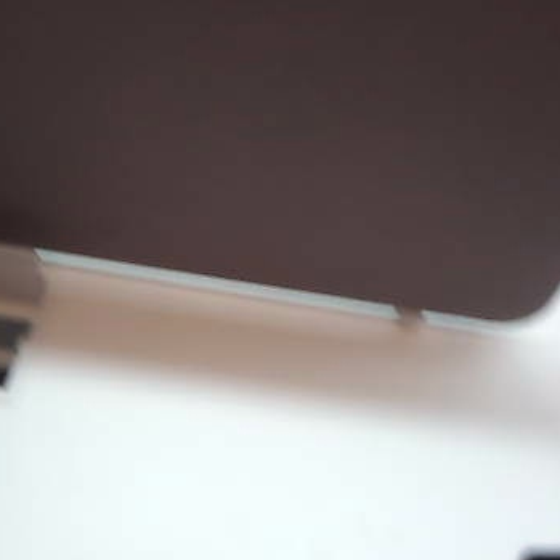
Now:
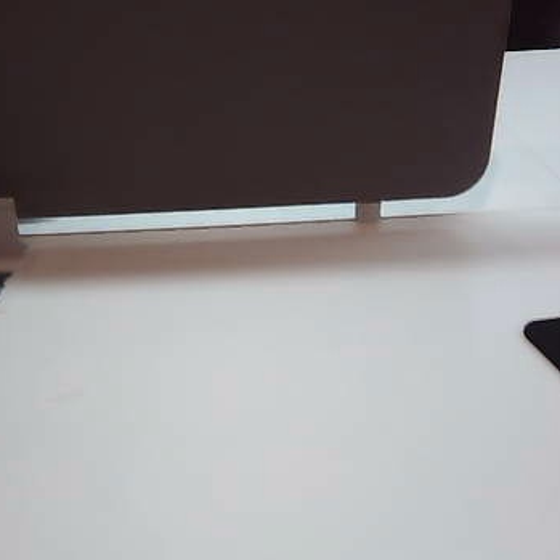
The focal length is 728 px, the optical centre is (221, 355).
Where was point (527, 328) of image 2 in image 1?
out of view
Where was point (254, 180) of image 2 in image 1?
[300, 278]
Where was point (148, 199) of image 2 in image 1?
[184, 269]
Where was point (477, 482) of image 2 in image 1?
out of view
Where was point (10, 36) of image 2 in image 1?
[59, 105]
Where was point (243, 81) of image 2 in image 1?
[313, 199]
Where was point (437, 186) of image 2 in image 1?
[488, 321]
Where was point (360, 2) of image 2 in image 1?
[466, 163]
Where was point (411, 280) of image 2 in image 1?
[432, 448]
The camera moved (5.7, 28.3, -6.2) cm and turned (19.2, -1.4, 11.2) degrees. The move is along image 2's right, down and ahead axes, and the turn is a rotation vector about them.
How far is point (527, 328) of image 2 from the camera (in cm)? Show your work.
Same point in image 1: out of view, so can't triangulate
Depth by eye ≈ 50.6 cm
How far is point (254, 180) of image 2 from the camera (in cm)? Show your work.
Same point in image 1: (300, 278)
Lens distortion: small
Without the rotation = (300, 278) rotated by (-19.2, 1.4, -11.2) degrees = (327, 508)
Shift in y = 508 − 180 = 328 px
Pixels from centre = 508 − 355 = 153 px
Depth = (focal length × move down − pixels from centre × move ahead) ÷ shift = (728 × 28.3 − 153 × (-6.2)) ÷ 328 = (20602.4 − (-948.6)) ÷ 328 = 21551 ÷ 328 = 65.7 cm
